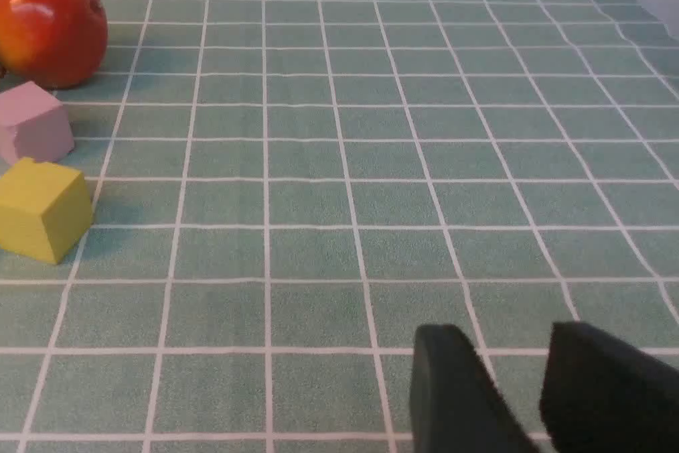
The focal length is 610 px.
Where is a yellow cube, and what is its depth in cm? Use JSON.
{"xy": [37, 207], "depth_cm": 29.0}
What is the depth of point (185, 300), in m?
0.294
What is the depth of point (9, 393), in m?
0.258
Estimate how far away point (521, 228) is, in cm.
33.0
